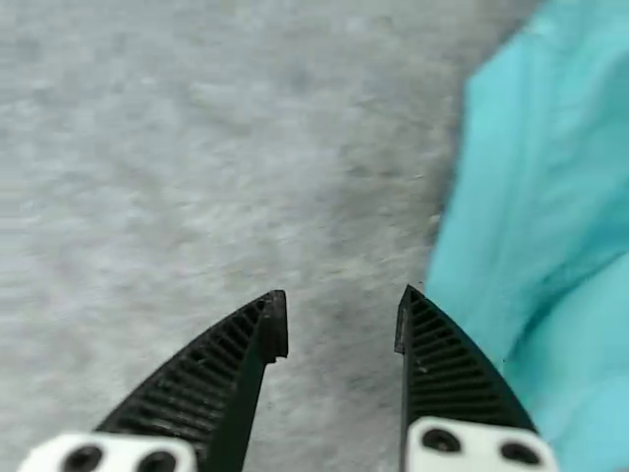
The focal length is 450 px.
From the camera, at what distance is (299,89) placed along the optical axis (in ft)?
0.45

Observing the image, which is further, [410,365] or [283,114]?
[283,114]

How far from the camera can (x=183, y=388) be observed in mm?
91

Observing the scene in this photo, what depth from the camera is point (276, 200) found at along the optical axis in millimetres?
148

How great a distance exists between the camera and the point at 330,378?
0.17 m

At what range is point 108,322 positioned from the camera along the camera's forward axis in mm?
165

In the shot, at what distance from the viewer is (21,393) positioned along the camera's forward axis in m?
0.18

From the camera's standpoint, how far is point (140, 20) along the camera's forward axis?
0.423 ft

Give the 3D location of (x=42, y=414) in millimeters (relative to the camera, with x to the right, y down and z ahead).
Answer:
(-105, 74, 181)

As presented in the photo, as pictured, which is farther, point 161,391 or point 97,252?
point 97,252

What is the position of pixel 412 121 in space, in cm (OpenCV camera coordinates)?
(3.4, -3.4, 14.0)

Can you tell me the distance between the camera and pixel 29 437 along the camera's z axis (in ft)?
0.61

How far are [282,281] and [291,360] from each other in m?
0.03

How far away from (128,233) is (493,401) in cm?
12.0

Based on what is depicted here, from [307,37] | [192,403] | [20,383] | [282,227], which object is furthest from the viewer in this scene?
[20,383]

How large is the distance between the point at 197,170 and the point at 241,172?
0.01 m

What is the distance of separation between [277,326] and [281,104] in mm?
67

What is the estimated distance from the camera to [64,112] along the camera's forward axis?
138 mm

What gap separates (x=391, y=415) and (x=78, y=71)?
0.17 metres

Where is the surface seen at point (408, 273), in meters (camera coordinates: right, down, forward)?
(0.038, 0.015, 0.159)

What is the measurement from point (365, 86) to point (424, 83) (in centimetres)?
1.8

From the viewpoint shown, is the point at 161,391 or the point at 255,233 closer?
the point at 161,391

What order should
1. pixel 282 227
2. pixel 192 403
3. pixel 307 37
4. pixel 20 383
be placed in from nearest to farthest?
pixel 192 403 < pixel 307 37 < pixel 282 227 < pixel 20 383
